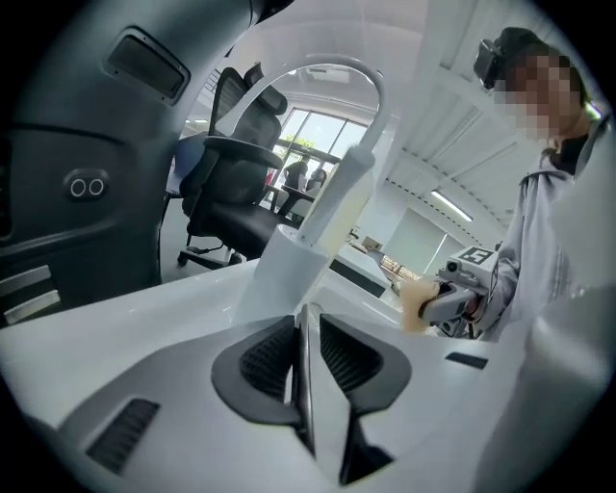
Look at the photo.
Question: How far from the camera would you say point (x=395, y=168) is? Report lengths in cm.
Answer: about 320.4 centimeters

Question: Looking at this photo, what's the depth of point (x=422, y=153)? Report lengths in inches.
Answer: about 80.6 inches

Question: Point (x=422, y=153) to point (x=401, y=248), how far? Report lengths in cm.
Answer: about 297.7 centimeters

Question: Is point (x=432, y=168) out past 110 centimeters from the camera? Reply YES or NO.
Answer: YES

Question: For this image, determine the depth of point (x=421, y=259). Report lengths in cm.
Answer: about 400.8 centimeters

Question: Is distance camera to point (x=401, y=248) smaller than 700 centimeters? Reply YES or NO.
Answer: YES

